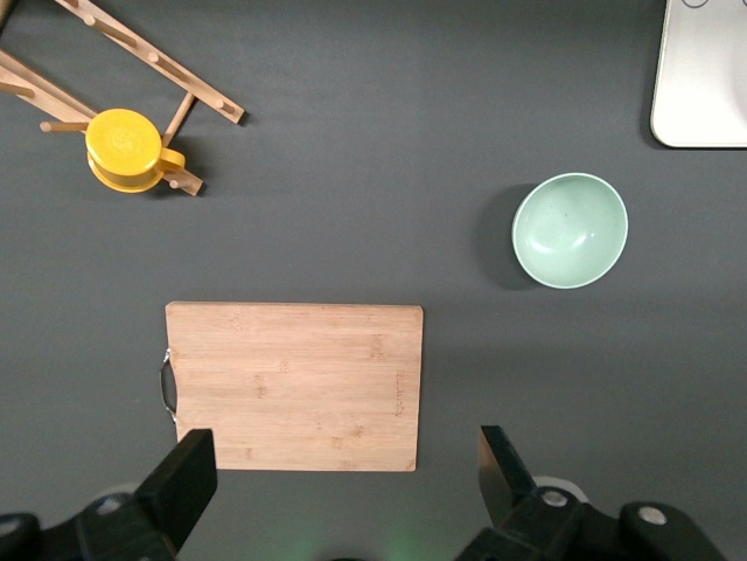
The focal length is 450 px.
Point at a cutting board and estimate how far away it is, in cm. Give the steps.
Location: (299, 386)
Endpoints: (176, 384), (418, 389)
Apparent size = sqrt((418 - 176)^2 + (389 - 384)^2) = 242 px
Real size: about 32.4 cm
Depth = focal length * real size / apparent size = 450 * 32.4 / 242 = 60.2 cm
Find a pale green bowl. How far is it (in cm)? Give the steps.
Location: (569, 233)
Endpoints: (512, 230), (627, 230)
Apparent size = 627 - 512 = 115 px
Real size: about 13.1 cm
Depth = focal length * real size / apparent size = 450 * 13.1 / 115 = 51.3 cm
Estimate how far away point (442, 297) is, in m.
0.593
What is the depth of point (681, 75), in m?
0.536
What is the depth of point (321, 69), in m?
0.530
